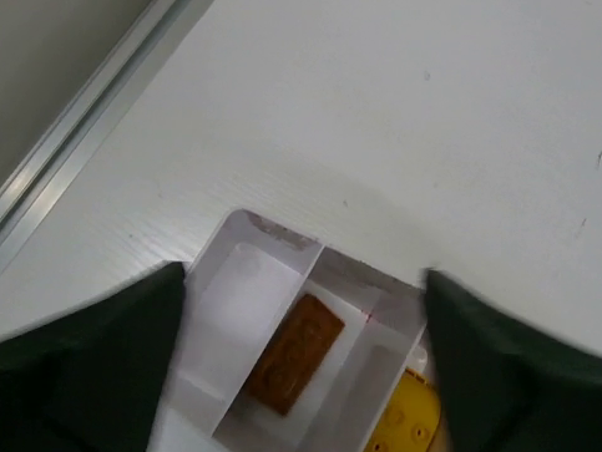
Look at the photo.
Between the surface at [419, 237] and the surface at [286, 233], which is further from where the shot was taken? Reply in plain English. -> In terms of distance to the camera, between the surface at [286, 233] and the surface at [419, 237] the larger belongs to the surface at [419, 237].
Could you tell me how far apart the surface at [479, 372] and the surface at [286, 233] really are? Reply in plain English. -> Between the surface at [479, 372] and the surface at [286, 233], the distance is 14.8 centimeters.
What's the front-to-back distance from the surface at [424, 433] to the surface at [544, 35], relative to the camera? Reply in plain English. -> The depth offset of the surface at [544, 35] relative to the surface at [424, 433] is 14.0 centimeters.
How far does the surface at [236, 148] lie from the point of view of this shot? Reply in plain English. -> The estimated depth of the surface at [236, 148] from the camera is 31.8 centimeters.
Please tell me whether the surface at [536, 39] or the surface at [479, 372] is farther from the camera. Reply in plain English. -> Seen from the camera, of the surface at [536, 39] and the surface at [479, 372] the further one is the surface at [536, 39].
